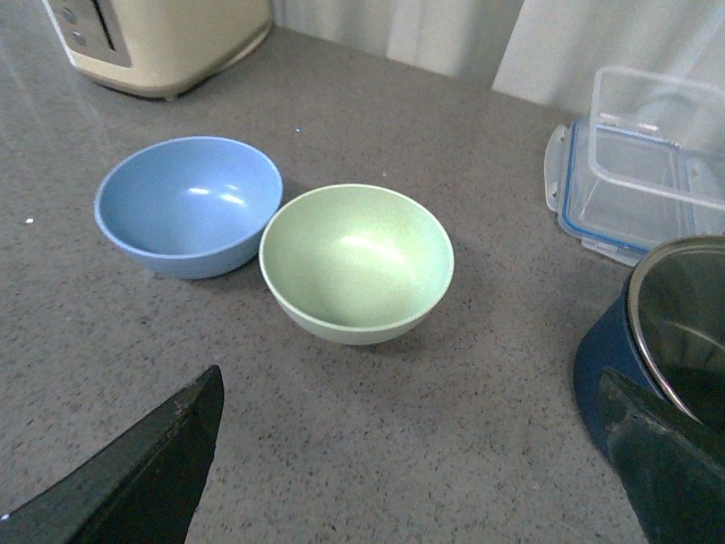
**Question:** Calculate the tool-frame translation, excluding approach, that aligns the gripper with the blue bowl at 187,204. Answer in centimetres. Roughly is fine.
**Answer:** Left by 16 centimeters, then down by 7 centimeters

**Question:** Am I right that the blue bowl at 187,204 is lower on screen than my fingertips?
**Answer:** No

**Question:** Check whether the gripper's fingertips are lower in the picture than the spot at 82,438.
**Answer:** No

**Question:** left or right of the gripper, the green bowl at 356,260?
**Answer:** Left

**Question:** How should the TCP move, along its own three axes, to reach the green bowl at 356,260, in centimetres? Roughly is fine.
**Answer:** Left by 1 centimeter, then down by 11 centimeters, then forward by 26 centimeters

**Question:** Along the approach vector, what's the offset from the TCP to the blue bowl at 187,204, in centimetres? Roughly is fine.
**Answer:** Roughly 29 centimeters

